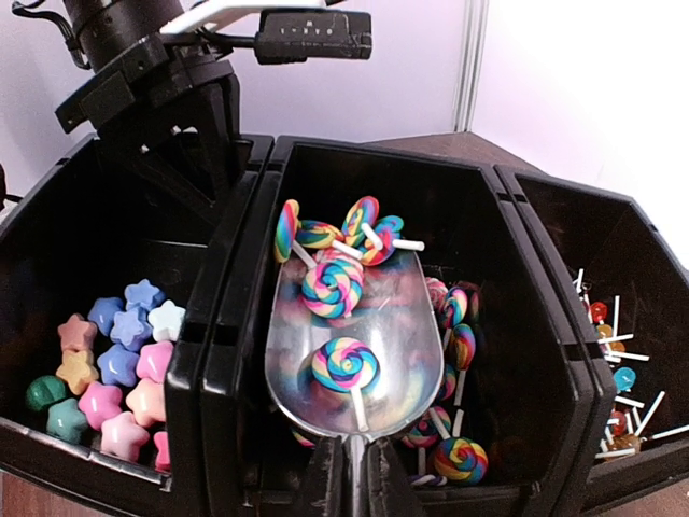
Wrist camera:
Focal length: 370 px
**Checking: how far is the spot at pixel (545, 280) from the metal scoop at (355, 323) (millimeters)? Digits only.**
77

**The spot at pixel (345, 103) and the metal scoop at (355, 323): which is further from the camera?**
spot at pixel (345, 103)

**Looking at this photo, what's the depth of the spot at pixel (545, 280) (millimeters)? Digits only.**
131

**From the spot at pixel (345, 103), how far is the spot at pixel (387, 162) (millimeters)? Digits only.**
420

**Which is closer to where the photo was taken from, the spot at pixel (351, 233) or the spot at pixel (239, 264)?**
spot at pixel (239, 264)

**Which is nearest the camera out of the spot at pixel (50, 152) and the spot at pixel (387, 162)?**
spot at pixel (387, 162)

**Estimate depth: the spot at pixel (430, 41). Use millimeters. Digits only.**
564

